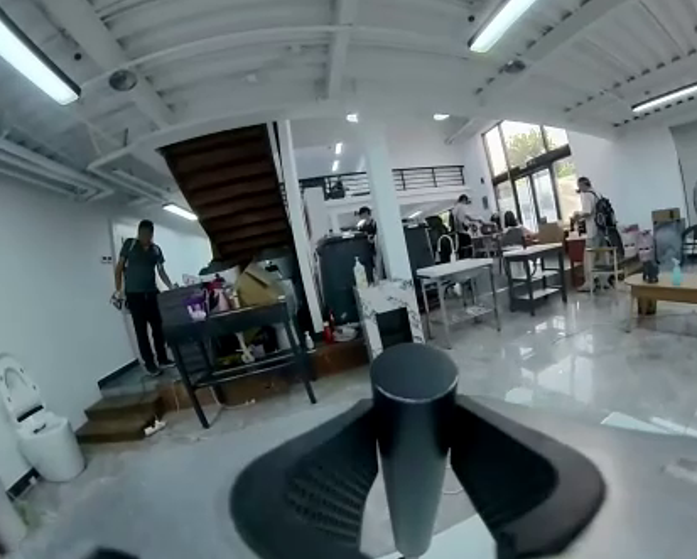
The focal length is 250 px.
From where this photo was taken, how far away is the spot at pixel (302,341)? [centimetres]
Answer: Its depth is about 245.0 cm.
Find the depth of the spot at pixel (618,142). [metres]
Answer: Approximately 2.905 m.
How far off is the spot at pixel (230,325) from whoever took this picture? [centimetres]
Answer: About 192.9 cm from the camera.
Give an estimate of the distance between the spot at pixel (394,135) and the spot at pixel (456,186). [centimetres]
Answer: About 207.3 cm.
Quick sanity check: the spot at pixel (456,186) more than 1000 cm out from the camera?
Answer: no
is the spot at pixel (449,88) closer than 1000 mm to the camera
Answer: no
